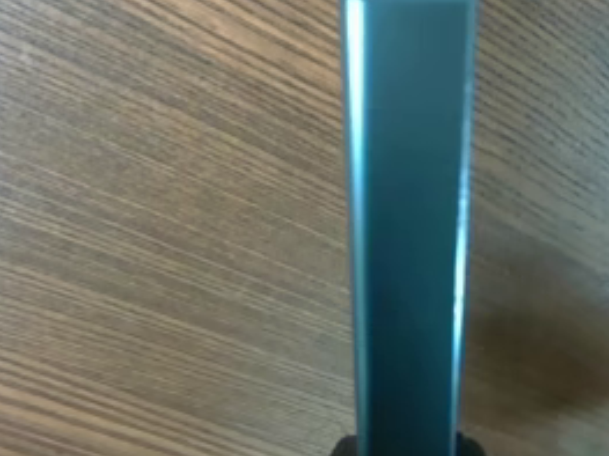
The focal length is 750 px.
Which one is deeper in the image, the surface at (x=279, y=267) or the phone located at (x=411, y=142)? The surface at (x=279, y=267) is further away.
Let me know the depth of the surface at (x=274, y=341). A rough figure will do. The camera is 25 centimetres from the surface at (x=274, y=341).
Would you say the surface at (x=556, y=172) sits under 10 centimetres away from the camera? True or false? false
